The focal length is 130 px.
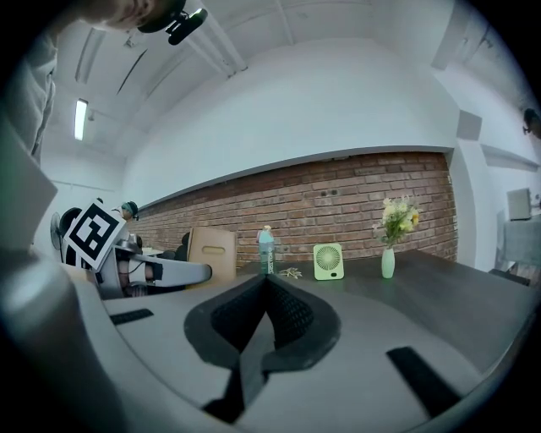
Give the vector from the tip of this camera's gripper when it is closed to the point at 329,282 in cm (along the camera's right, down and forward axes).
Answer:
(26.4, 24.5, 37.6)

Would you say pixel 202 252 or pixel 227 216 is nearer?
pixel 202 252

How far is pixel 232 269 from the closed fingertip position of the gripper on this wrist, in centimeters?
12.8

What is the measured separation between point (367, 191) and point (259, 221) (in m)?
0.764

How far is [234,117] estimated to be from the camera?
927 millimetres

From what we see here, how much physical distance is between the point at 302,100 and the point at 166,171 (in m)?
1.601

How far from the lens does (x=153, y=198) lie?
1333 millimetres

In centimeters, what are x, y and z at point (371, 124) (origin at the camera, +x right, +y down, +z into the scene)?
(63.6, -55.8, 57.1)

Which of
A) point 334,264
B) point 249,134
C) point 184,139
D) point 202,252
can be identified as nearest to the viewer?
point 202,252

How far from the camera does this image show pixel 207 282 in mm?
172

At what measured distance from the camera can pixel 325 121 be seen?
0.676 metres

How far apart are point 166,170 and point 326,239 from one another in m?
1.819

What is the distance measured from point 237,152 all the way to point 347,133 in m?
0.752

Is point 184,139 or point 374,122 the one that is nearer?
point 374,122

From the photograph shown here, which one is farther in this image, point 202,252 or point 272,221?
point 272,221

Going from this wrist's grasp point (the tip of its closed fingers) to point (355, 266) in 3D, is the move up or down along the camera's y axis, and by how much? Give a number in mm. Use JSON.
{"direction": "down", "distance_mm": 233}

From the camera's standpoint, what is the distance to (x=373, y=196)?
2.229 ft

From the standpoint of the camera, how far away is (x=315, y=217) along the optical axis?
80.4cm

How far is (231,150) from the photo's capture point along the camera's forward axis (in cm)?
90.9

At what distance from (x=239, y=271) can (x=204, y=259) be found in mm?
630

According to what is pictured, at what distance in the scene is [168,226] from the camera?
4.504 feet

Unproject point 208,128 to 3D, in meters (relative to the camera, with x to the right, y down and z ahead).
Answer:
(-0.594, -0.832, 1.030)

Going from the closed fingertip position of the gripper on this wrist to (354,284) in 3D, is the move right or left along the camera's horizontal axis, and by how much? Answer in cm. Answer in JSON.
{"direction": "right", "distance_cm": 34.9}

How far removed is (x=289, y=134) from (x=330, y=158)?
0.324 m

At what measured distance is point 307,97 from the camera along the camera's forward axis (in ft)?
2.368

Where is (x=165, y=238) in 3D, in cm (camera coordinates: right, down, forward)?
(-138.4, 33.1, 139.9)

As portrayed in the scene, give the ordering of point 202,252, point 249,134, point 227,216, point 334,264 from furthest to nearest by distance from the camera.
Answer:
1. point 227,216
2. point 249,134
3. point 334,264
4. point 202,252
